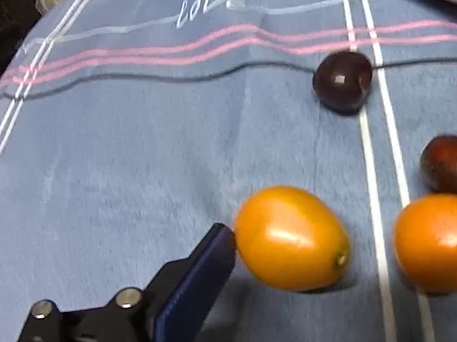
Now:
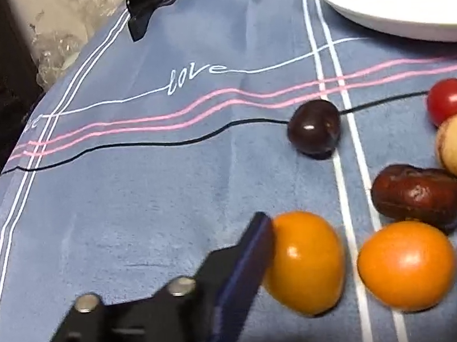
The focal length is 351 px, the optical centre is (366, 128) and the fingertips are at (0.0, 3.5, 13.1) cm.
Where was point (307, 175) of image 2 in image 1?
[331, 131]
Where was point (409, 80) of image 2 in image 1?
[446, 44]
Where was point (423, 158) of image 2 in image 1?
out of view
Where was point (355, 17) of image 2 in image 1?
out of view
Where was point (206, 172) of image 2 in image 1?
[215, 115]
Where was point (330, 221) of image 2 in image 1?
[354, 186]
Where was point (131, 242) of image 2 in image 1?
[121, 187]
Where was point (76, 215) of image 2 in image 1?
[63, 152]
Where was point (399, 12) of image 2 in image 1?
out of view
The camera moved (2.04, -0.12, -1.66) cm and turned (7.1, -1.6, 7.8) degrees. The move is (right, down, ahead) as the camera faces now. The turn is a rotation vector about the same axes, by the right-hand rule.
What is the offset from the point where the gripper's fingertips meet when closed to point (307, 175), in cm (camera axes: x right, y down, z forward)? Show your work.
Match in image 1: (331, 131)
Lens distortion: small
Without the rotation = (331, 131) rotated by (-7.1, 1.6, -7.8) degrees = (344, 179)
Disparity in x = 344 - 307 = 37 px
Pixels from centre = 344 - 366 = -22 px
Depth = (focal length * move right - pixels from centre * move ahead) / disparity = (351 * 2.04 - (-22) * (-1.66)) / 37 = (716.04 - 36.52) / 37 = 679.52 / 37 = 18.4 cm
Right of the camera = (x - centre x) * depth / focal length = (307 - 366) * 18.4 / 351 = -3.1 cm
Down from the camera = (y - centre y) * depth / focal length = (175 - 128) * 18.4 / 351 = 2.5 cm
Offset = (right, down, depth) - fingertips = (-3.1, 2.5, 18.4) - (0.0, 3.5, 13.1) = (-3.1, -1.0, 5.3) cm
Would closing now pinch that exact spot? no
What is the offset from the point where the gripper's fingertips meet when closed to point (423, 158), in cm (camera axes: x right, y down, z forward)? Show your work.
Match in image 1: out of view, so can't triangulate
Depth ~ 18.1 cm
Right of the camera = (x - centre x) * depth / focal length = (423 - 366) * 18.1 / 351 = 2.9 cm
Down from the camera = (y - centre y) * depth / focal length = (158 - 128) * 18.1 / 351 = 1.5 cm
Offset = (right, down, depth) - fingertips = (2.9, 1.5, 18.1) - (0.0, 3.5, 13.1) = (2.9, -2.0, 5.0) cm
Would closing now pinch that exact spot? no
